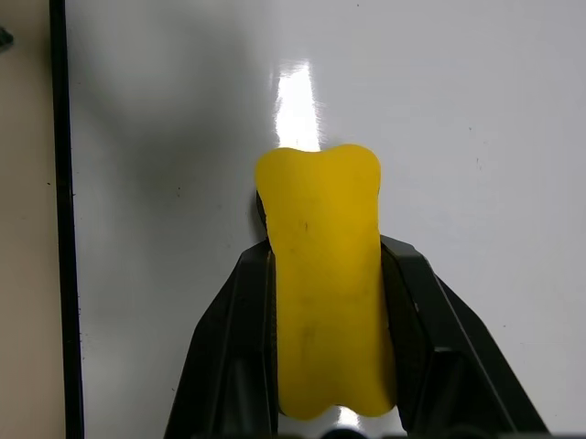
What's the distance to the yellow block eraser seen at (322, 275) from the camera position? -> 3.3 inches
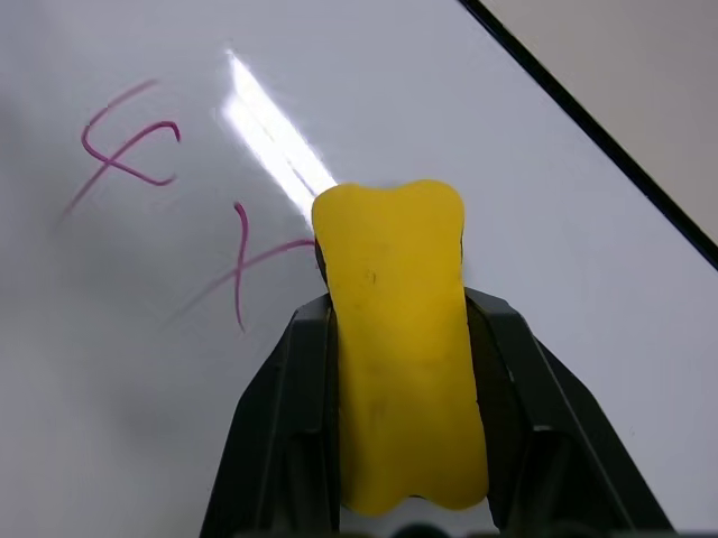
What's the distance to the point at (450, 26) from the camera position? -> 5.3 inches
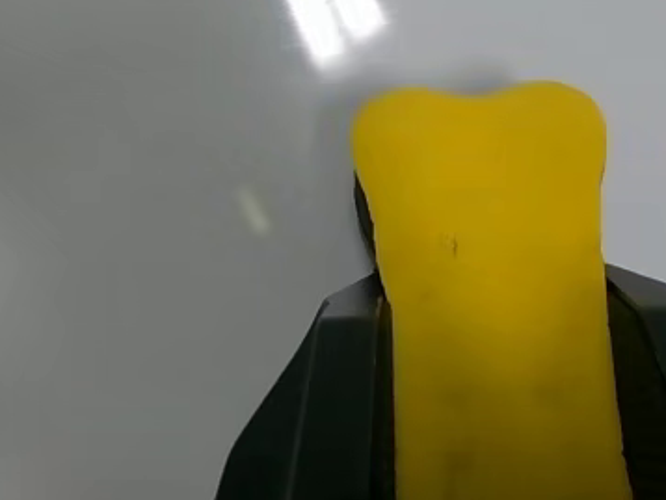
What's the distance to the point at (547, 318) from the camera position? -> 3.2 inches
